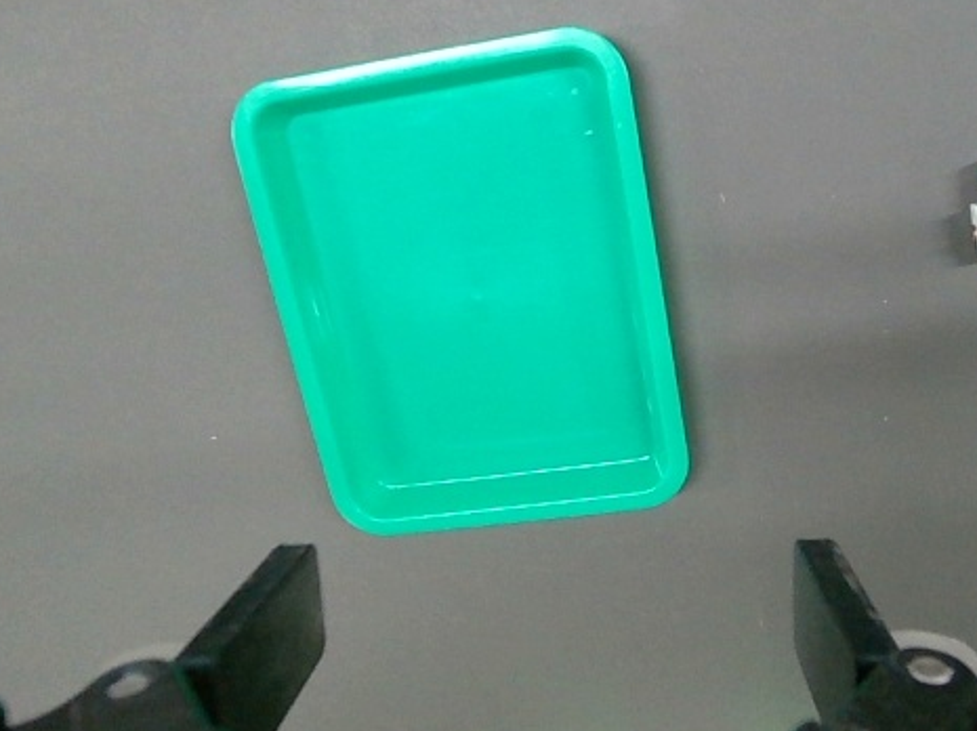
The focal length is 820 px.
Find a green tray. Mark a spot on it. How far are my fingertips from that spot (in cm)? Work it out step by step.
Where the fingertips would meet: at (560, 596), depth ≈ 16.4 cm
Green tray: at (452, 221), depth ≈ 56.1 cm
Ahead = object depth − fingertip depth = 56.1 − 16.4 = 39.7 cm
Right of the fingertips ≈ -9.9 cm
Down from the fingertips ≈ -10.8 cm
Distance = √(ahead² + right² + down²) = √(39.7² + (-9.9)² + (-10.8)²) = 42.3 cm
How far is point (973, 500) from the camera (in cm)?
58.6
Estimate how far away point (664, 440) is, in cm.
56.3
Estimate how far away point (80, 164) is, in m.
0.572
